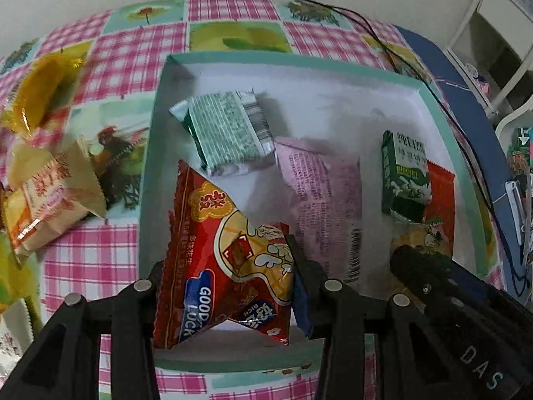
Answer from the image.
If the robot picked up the green biscuit box located at (407, 192), it would carry it to the pink snack packet located at (325, 184) by moving it to the left in the frame.
If the green biscuit box located at (407, 192) were picked up and set down at the white-green snack packet located at (226, 124), it would have traveled across the image to the left.
To reach the pink snack packet located at (325, 184), the red packet located at (226, 268) would have to move horizontally in the image, toward the right.
